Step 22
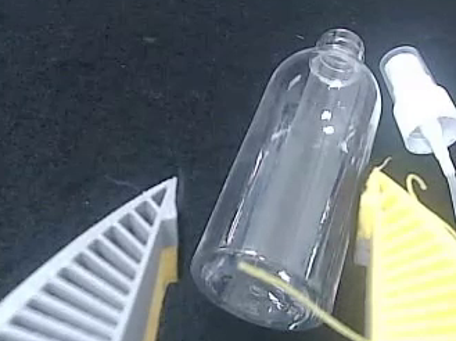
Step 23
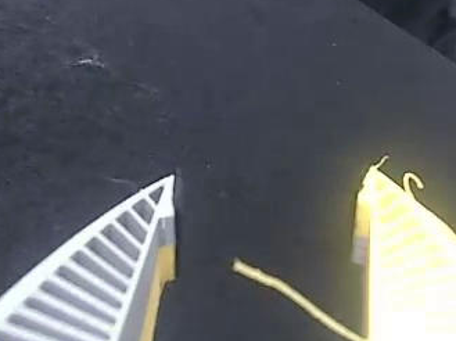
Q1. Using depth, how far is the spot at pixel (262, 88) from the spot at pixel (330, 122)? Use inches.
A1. 1.7 inches

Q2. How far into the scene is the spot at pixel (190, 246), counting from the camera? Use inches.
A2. 10.4 inches

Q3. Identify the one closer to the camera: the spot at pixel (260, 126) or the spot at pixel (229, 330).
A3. The spot at pixel (229, 330)

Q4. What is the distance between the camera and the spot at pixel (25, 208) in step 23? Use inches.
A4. 9.7 inches

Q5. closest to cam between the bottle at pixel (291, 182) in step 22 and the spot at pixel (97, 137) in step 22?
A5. The bottle at pixel (291, 182) in step 22

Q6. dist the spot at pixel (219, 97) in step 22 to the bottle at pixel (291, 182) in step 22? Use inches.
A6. 5.0 inches

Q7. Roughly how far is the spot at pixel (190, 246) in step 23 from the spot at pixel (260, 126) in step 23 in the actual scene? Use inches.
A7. 3.5 inches

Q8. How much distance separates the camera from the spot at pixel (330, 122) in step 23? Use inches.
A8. 13.9 inches

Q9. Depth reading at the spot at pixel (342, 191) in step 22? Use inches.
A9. 5.7 inches

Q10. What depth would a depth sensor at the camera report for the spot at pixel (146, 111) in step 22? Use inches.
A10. 10.0 inches

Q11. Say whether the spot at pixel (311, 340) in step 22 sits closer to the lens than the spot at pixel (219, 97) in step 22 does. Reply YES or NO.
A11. YES

